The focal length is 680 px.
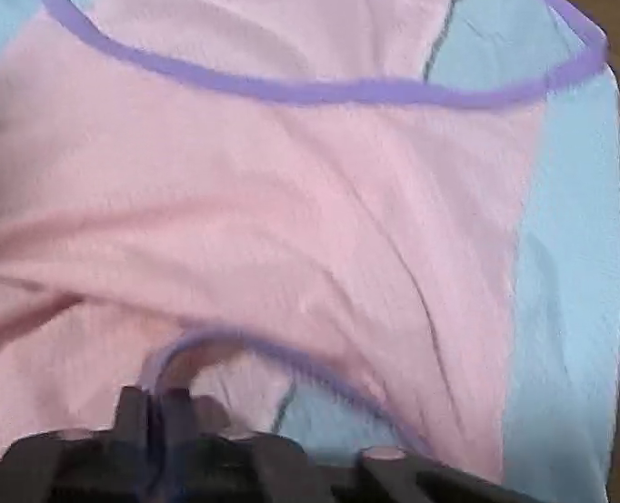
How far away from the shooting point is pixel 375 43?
263mm

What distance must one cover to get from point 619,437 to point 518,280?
5.5 cm

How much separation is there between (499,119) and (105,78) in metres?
0.148

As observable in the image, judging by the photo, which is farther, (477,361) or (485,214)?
(485,214)

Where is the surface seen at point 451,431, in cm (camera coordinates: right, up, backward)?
(3.7, -4.5, -16.8)

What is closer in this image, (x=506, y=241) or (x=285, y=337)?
(x=285, y=337)

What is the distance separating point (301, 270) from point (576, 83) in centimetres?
14.8

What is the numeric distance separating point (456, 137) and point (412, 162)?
26 mm

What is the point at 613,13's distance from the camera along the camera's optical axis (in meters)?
0.305

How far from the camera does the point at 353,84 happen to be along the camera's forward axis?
0.243 metres

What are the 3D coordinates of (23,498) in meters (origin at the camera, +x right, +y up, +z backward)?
(-0.033, -0.030, -0.072)

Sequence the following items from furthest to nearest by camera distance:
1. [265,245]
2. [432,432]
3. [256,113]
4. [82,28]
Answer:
[82,28] > [256,113] > [265,245] > [432,432]

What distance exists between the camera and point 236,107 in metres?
0.233

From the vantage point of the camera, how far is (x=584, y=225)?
0.693 ft

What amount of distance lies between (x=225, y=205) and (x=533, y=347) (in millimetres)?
101

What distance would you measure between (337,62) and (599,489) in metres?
0.175

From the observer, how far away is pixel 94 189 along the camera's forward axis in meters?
0.210

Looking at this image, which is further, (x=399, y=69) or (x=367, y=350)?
(x=399, y=69)

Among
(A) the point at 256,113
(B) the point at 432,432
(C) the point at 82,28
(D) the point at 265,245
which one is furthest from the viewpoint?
(C) the point at 82,28

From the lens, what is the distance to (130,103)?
0.771ft

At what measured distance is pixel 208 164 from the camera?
0.217 m

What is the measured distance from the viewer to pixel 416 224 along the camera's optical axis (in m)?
0.200

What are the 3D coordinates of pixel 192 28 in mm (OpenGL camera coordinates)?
(-46, 92, -265)
